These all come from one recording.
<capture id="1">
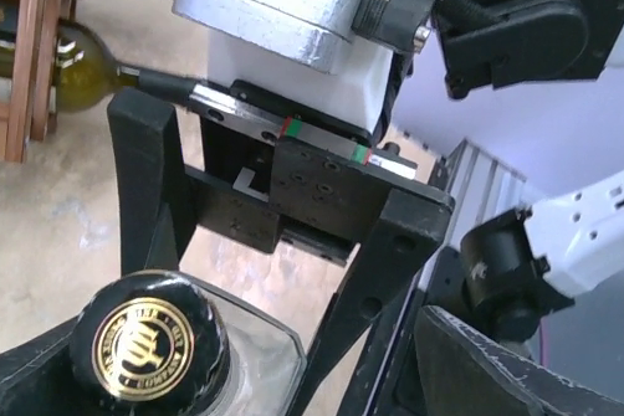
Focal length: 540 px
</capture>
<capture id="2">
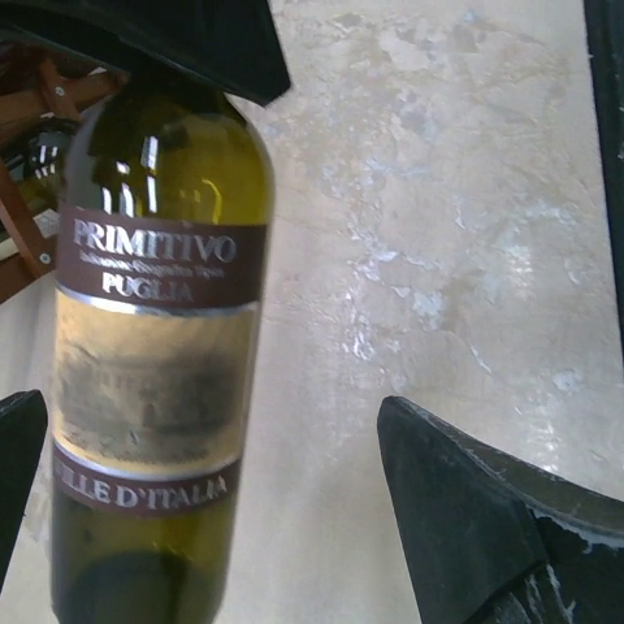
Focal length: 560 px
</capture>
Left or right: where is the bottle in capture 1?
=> left
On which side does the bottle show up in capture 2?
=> left
